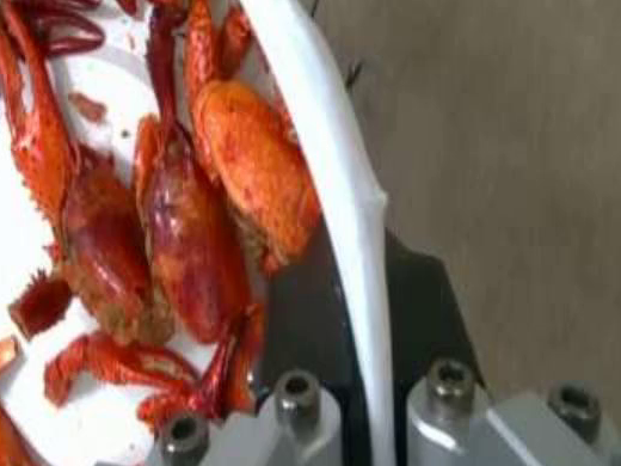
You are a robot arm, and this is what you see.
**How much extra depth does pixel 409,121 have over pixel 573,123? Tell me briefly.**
Pixel 409,121 is more remote from the camera than pixel 573,123 by 16.2 cm.

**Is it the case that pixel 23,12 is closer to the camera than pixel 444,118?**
Yes.

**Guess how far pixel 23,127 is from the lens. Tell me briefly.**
From where the picture was taken, pixel 23,127 is about 19.3 cm away.

